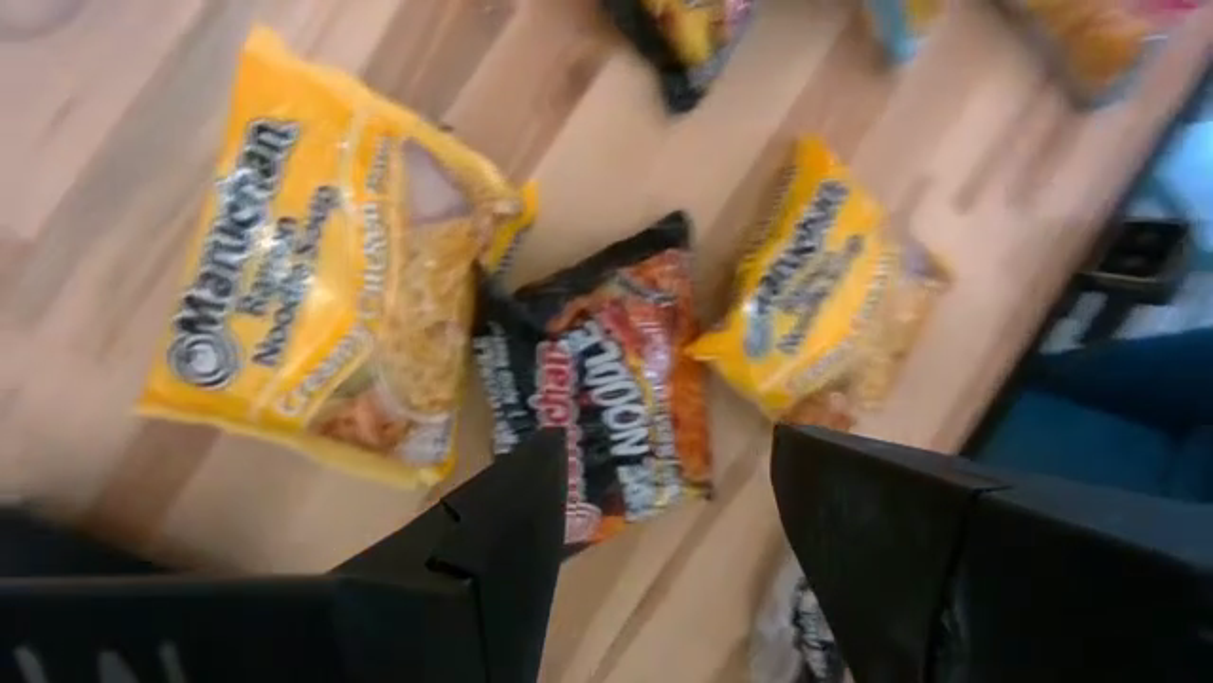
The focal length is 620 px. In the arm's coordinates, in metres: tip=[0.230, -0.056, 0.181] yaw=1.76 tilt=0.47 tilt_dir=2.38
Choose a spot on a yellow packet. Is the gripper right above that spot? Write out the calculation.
Yellow packet: pixel (361, 209)
Spot straight below the gripper: (499, 370)
Error right in the picture: about -0.049 m
Error up in the picture: about 0.059 m
Picture right, in the arm's axes = (cos(yaw), sin(yaw)) = (cos(1.76), sin(1.76)) = (-0.188, 0.982)
Picture up, in the arm's axes = (-sin(yaw), cos(yaw)) = (-0.982, -0.188)
Move = error right * picture right + error up * picture up = -0.049 * (-0.188, 0.982) + 0.059 * (-0.982, -0.188) = (-0.049, -0.059) m
Target = tip + move = (0.230, -0.056) + (-0.049, -0.059) = (0.181, -0.115) m
Distance to move = sqrt((-0.049)^2 + (-0.059)^2) = 0.077 m
Lined up (within 0.02 m)? 0.077 >= 0.02, so no
